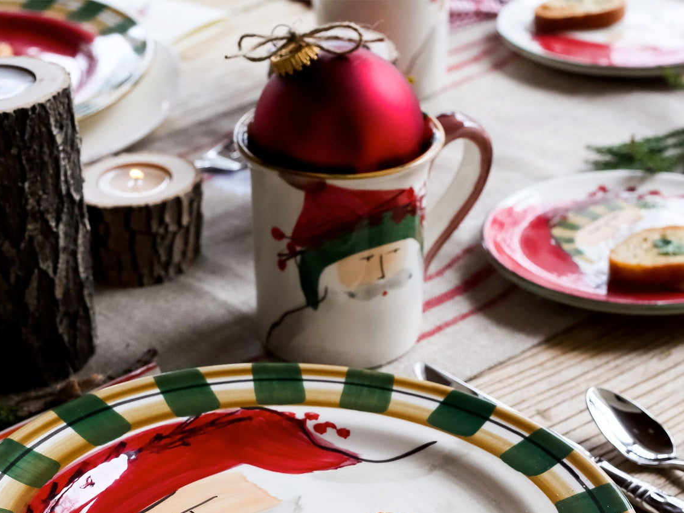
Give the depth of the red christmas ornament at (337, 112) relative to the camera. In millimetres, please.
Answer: 662
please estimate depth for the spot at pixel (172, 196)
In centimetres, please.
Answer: 80.0
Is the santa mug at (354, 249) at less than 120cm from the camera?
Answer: Yes.
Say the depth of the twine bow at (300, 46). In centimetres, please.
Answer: 66.4
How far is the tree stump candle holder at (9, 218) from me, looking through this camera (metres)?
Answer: 0.697
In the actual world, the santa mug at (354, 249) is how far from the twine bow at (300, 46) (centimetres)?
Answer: 9.7
